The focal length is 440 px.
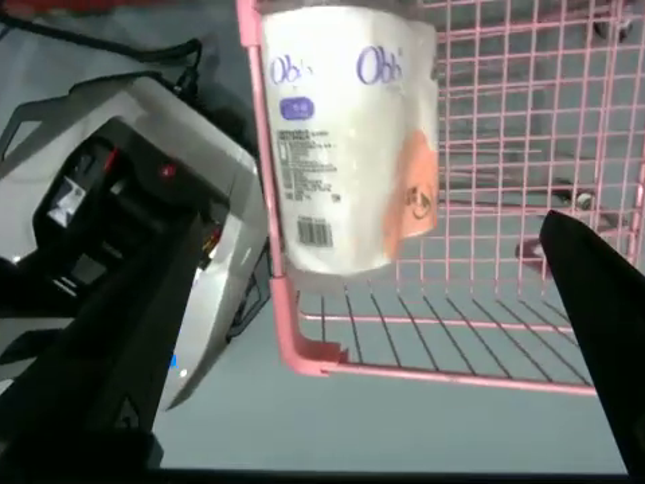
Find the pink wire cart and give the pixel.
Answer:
(445,366)

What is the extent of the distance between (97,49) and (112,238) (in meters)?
0.41

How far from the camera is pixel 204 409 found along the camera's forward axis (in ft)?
3.52

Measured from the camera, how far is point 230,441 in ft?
3.60

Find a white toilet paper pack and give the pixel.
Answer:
(344,135)

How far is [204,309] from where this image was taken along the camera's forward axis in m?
0.85

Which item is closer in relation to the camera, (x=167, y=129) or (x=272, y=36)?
(x=272, y=36)

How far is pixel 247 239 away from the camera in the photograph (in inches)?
32.52

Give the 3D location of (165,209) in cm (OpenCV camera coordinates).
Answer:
(-29.3, -6.2, 83.7)

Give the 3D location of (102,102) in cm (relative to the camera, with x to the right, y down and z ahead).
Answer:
(-37.0, -23.5, 75.1)

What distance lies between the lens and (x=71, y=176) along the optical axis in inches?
33.49

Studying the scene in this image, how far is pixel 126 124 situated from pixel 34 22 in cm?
40.6

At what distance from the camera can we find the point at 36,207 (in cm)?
81.2

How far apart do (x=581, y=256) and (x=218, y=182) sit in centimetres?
74.6

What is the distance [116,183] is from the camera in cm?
82.6

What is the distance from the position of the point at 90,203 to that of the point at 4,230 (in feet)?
0.49

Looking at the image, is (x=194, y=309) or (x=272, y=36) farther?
(x=194, y=309)

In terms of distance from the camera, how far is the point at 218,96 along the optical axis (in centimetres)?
94.9
